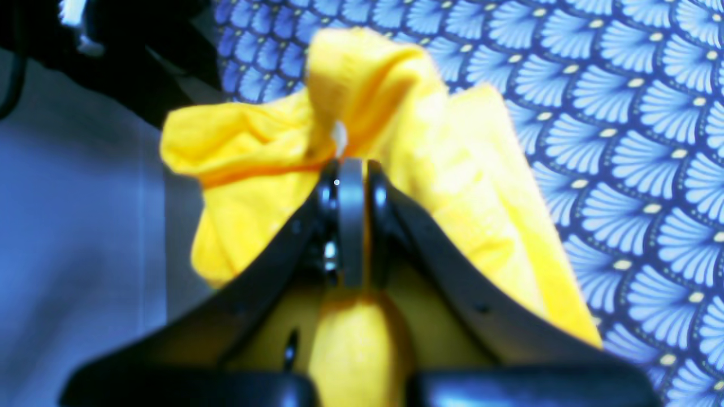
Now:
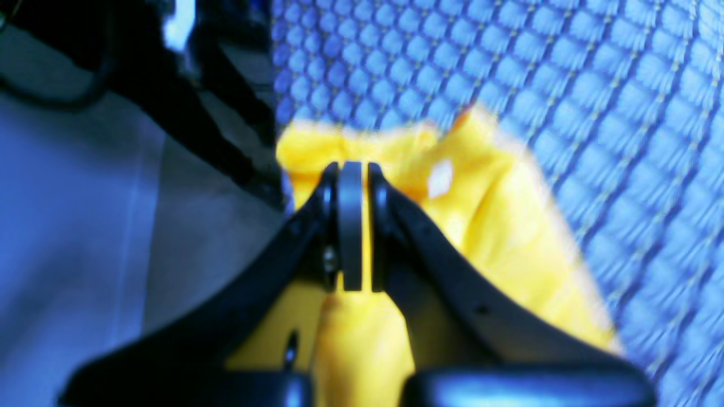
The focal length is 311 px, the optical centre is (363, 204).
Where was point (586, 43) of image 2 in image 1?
out of view
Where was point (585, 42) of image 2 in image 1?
out of view
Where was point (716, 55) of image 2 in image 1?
out of view
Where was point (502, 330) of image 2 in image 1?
on the gripper
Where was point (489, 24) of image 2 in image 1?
out of view
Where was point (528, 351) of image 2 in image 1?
on the gripper
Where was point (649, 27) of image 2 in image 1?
out of view
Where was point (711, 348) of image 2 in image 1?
out of view
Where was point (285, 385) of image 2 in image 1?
on the gripper
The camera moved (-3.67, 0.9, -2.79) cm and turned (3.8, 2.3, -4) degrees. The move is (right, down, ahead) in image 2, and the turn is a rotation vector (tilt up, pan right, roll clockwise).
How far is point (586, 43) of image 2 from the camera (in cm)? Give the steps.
In image 1: out of view, so can't triangulate
Depth: about 21.7 cm
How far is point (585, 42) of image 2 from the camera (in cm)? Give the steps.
In image 1: out of view, so can't triangulate
Depth: about 21.8 cm
